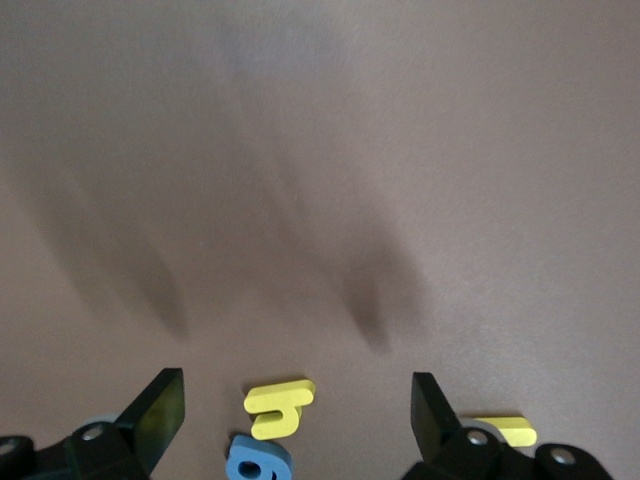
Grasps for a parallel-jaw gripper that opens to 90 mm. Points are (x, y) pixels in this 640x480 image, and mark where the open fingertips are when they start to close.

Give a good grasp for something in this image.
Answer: [[212, 399], [351, 410]]

